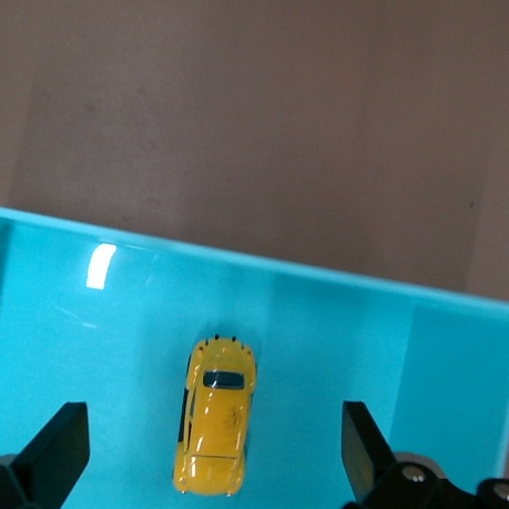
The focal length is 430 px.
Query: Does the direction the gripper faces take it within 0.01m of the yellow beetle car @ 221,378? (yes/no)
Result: no
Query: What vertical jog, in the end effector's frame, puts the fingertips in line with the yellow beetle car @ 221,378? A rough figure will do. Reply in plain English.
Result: The up/down offset of the yellow beetle car @ 221,378 from the tool axis, in the tool frame, is 3cm down.
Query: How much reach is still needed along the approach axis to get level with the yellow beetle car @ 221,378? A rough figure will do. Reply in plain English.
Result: To be level with the yellow beetle car @ 221,378, the gripper must still advance 10cm.
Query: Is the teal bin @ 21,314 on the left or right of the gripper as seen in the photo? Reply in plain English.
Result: With respect to the fingers, the teal bin @ 21,314 is located on the left.
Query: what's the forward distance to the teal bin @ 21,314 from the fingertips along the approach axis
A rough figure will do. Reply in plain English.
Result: The forward distance from the fingertips along the gripper's axis to the teal bin @ 21,314 is 12cm.
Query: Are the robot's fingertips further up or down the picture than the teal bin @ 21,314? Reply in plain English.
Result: The robot's fingertips are further down in the picture.
